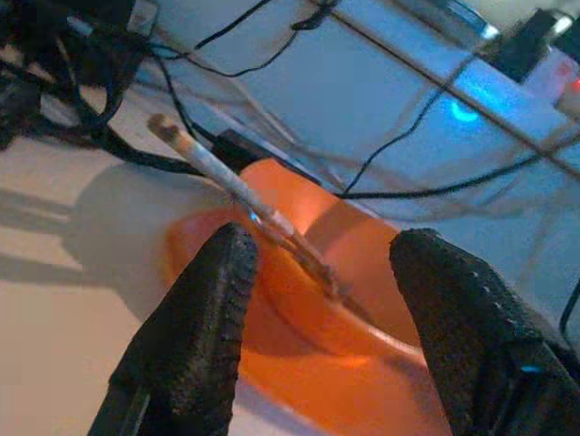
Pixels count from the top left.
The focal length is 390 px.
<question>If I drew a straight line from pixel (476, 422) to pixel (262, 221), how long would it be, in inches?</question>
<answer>I get 4.6 in.</answer>
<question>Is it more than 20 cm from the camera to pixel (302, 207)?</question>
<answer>Yes.</answer>
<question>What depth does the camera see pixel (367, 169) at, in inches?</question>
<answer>17.5 in, roughly.</answer>
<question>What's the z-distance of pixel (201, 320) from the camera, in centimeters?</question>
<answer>Estimated at 6.7 cm.</answer>
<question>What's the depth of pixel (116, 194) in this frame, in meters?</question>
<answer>Maybe 0.266 m.</answer>
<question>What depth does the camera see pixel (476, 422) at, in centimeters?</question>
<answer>6.5 cm.</answer>
